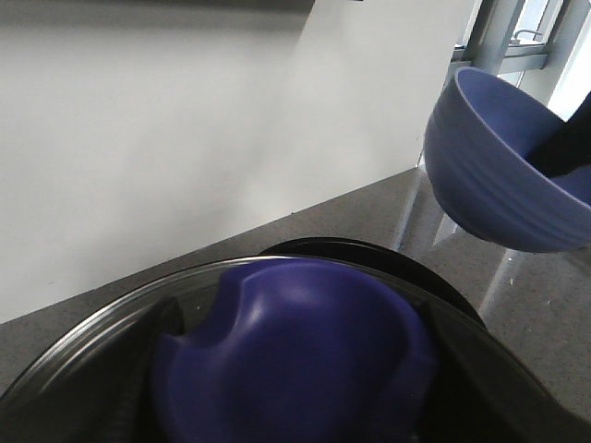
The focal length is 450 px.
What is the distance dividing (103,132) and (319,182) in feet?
1.154

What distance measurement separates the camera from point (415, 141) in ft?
2.768

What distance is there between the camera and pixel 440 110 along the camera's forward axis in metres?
0.295

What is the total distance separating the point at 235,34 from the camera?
446 millimetres

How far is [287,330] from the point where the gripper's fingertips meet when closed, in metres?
0.016

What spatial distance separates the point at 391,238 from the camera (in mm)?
652

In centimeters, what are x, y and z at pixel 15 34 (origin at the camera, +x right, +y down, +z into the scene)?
(-19.3, -11.6, 31.6)

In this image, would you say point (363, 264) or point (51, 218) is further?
point (51, 218)

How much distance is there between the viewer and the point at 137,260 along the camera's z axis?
1.627 feet

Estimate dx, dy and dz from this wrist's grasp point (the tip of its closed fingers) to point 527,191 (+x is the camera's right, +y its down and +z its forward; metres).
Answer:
(0.127, -0.039, 0.135)

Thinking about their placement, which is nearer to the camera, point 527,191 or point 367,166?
point 527,191

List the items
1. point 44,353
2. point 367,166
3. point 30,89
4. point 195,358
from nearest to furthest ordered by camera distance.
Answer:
point 195,358 < point 44,353 < point 30,89 < point 367,166

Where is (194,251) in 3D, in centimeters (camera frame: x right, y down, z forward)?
(-12.4, 5.9, 55.4)

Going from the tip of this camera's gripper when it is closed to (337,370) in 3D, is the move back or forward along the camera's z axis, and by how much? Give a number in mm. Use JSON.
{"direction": "back", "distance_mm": 19}

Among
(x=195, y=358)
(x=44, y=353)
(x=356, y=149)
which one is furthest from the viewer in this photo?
(x=356, y=149)

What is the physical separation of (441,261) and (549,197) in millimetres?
380

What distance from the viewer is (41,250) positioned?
0.407m

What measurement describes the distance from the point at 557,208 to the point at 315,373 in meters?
0.220

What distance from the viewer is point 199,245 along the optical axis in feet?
1.836

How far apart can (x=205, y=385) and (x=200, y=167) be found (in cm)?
42.3

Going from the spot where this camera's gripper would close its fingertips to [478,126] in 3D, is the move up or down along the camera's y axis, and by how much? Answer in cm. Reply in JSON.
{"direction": "up", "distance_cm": 7.6}

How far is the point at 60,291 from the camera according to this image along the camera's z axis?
1.450 ft

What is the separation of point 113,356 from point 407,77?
70.0 cm

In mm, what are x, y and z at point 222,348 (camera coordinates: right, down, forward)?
(-15, 30, 94)

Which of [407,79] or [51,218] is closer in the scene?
[51,218]

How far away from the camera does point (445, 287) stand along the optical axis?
33.3cm

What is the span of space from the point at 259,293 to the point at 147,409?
3.3cm
